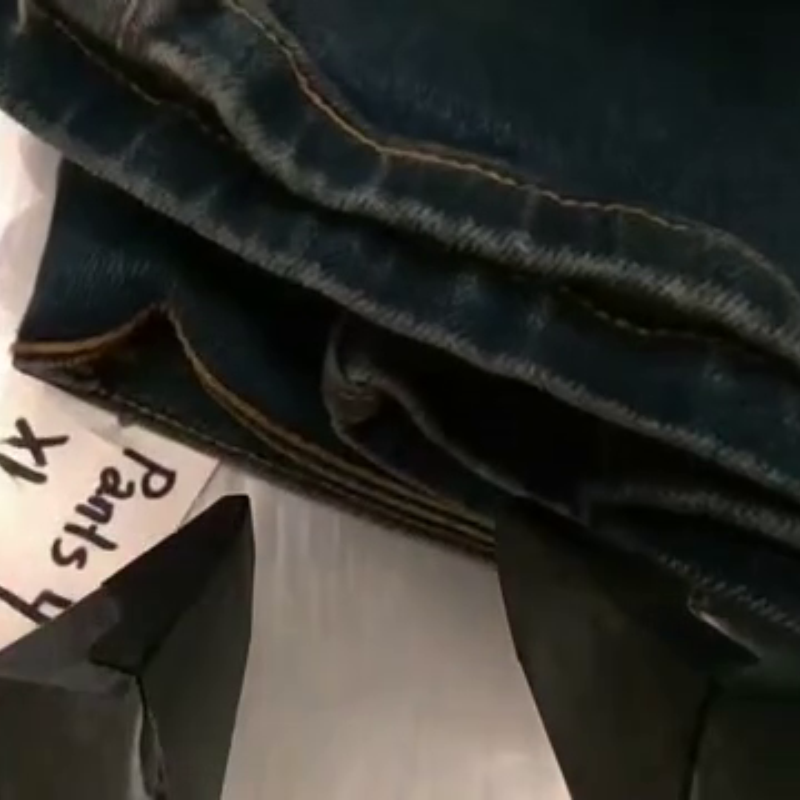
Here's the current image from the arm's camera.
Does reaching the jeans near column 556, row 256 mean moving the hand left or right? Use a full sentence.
To reach the jeans near column 556, row 256, the hand has to go right.
